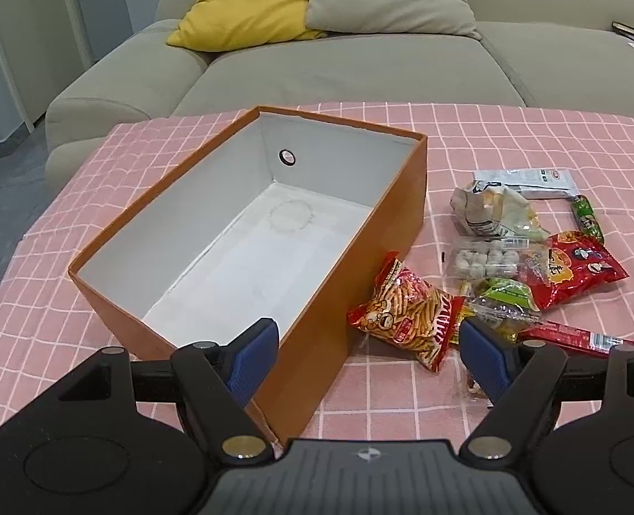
Prompt: what is the distance from camera to the white packet at pixel column 526, row 182 minus the distance to the red bag at pixel column 579, row 272
[mm] Format: JSON
Response: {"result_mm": 128}

Prompt: How far from the camera would you say the beige sofa at pixel column 366, row 65 is, in mm? Format: JSON
Response: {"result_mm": 783}

Prompt: I need to know which is nearer the camera, the orange stick-snack bag at pixel column 411, row 311 or the pink checked tablecloth at pixel column 619, row 166. Format: JSON
Response: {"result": "orange stick-snack bag"}

Prompt: Between the green sausage at pixel column 588, row 216 and the red bag at pixel column 579, row 272, what's the distance, in mm? Format: JSON
Response: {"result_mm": 102}

Prompt: Measure the spot at column 241, row 35 to the spot at column 192, row 268, straight line. [mm] Format: JSON
Response: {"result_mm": 743}

Prompt: Can you tell how far the green sausage at pixel column 588, row 216 is from the camera, in mm? Format: JSON
Response: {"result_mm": 404}

